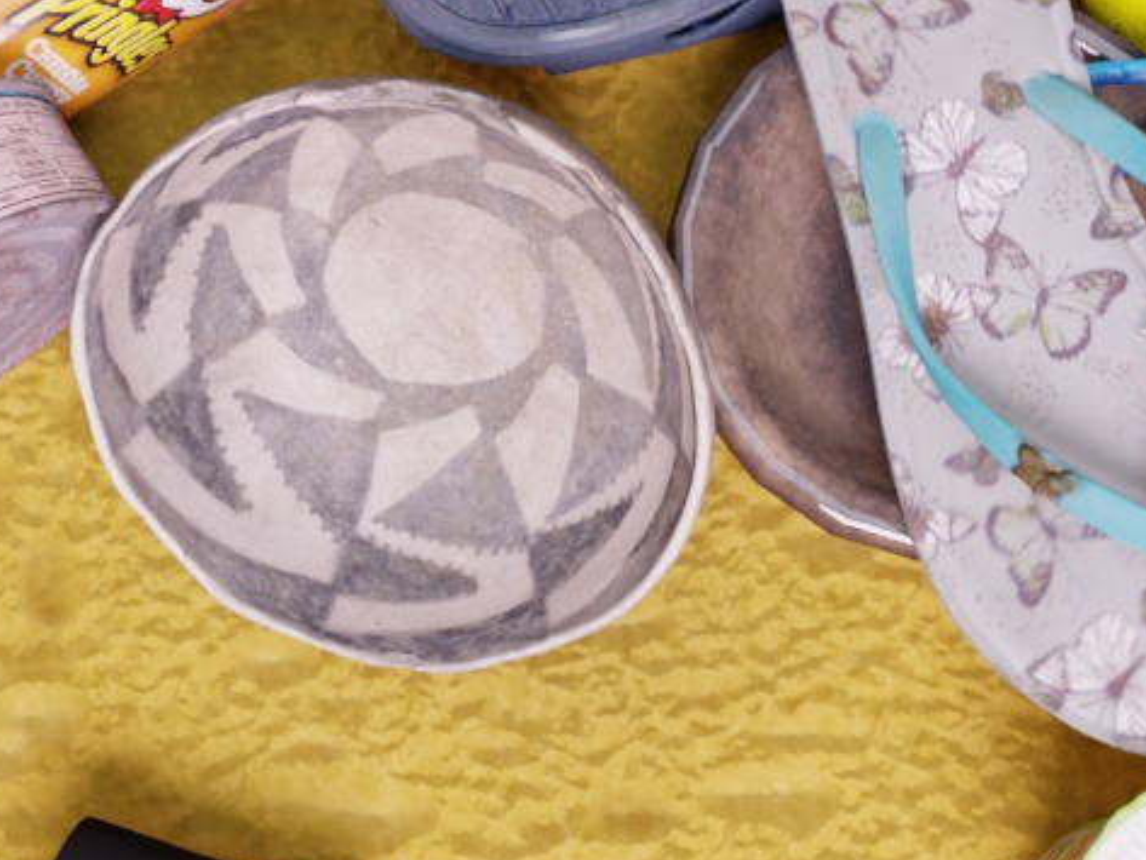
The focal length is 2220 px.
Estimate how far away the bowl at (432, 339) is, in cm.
62.6
